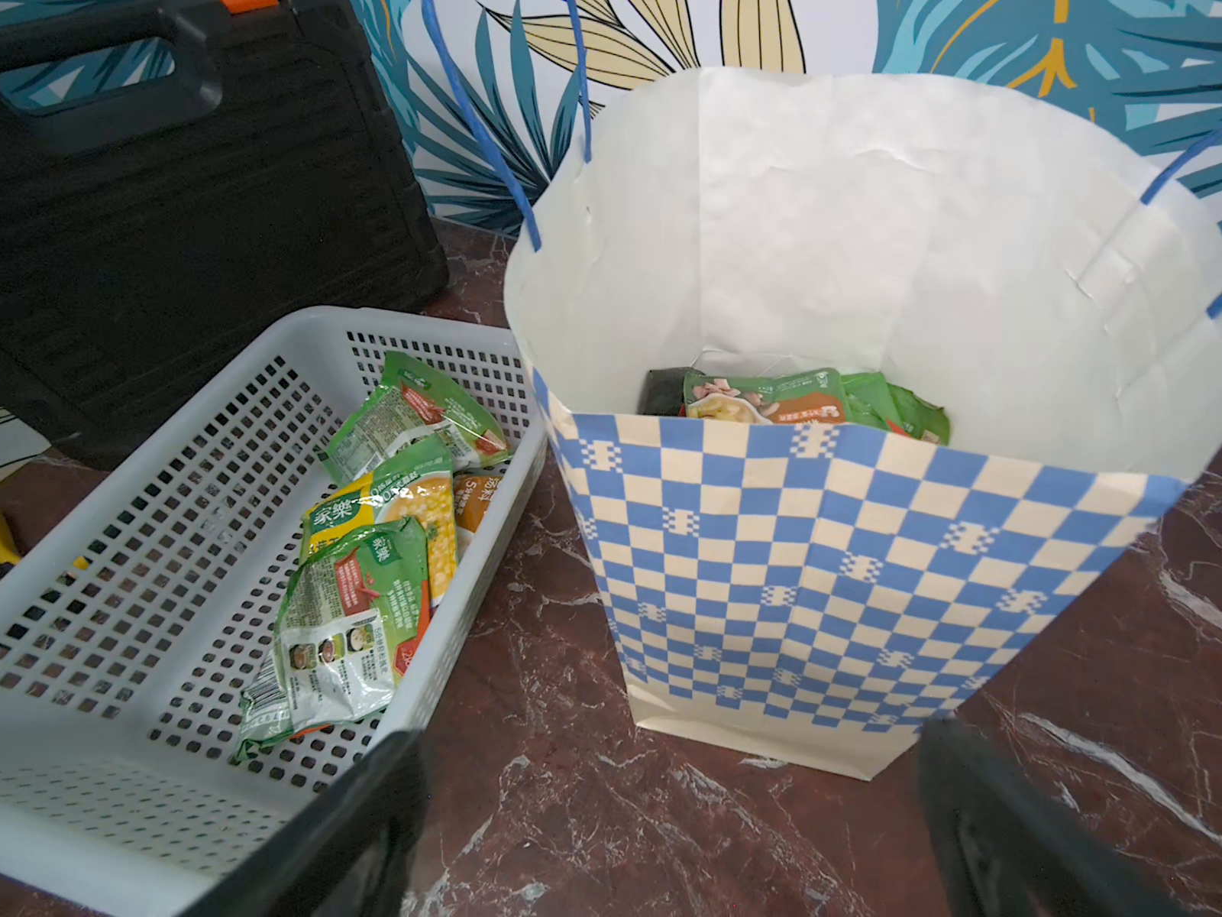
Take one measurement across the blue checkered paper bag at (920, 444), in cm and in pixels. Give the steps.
Physical size: about 29.0 cm
Opposite edges: (805, 77), (993, 675)
Size in pixels = sqrt((993 - 805)^2 + (675 - 77)^2) = 627 px
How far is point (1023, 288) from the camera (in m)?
0.284
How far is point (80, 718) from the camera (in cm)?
32.1
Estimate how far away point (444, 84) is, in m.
0.625
